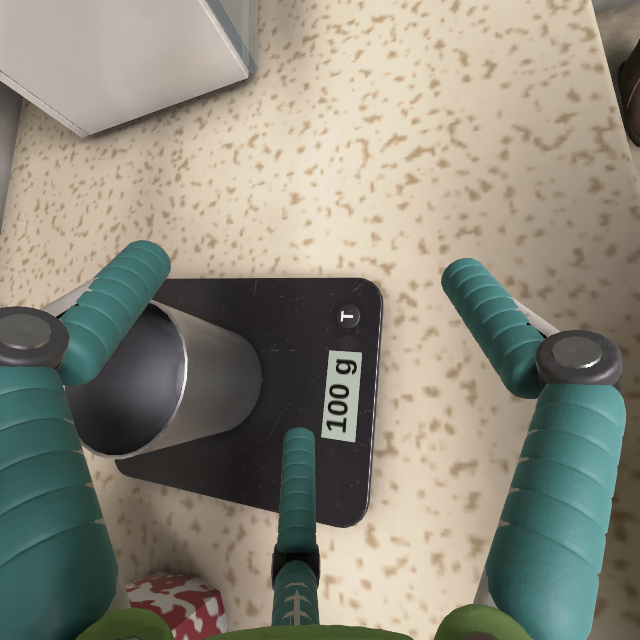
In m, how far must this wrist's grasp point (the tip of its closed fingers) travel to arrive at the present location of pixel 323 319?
0.134

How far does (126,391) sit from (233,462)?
91 millimetres

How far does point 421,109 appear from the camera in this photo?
0.950 feet

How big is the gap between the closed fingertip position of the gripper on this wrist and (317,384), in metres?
0.132

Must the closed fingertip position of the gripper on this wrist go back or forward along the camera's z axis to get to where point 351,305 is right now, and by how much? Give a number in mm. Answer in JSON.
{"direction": "forward", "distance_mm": 126}

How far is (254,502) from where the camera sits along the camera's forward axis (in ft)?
0.833

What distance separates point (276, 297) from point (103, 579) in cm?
23.7

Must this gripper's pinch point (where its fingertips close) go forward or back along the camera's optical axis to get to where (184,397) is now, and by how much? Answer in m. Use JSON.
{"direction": "forward", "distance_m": 0.055}

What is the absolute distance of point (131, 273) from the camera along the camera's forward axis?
0.091 m

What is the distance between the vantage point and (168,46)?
0.312 metres

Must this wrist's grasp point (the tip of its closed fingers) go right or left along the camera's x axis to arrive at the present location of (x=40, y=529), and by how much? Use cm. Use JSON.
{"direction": "left", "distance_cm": 3.2}

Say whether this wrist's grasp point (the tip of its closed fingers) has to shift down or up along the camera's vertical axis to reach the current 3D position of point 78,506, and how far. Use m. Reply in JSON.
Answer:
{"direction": "down", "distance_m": 0.021}

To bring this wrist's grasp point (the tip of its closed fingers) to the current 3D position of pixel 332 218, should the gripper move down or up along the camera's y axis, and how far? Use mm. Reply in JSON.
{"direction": "up", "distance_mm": 91}

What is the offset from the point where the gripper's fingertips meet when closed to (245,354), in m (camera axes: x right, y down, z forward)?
(-0.048, 0.018, 0.126)

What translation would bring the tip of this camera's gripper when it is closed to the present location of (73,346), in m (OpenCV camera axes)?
(-0.042, -0.001, -0.061)

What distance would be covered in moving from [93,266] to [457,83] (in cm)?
38.5

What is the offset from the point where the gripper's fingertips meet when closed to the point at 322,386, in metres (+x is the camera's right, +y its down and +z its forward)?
(0.007, 0.041, 0.124)

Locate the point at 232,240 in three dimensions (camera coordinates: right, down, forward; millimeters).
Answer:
(-80, -72, 327)

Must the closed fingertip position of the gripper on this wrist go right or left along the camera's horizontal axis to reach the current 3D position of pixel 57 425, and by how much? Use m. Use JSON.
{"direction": "left", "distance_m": 0.037}

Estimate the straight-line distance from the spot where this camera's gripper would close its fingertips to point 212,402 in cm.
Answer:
10.9
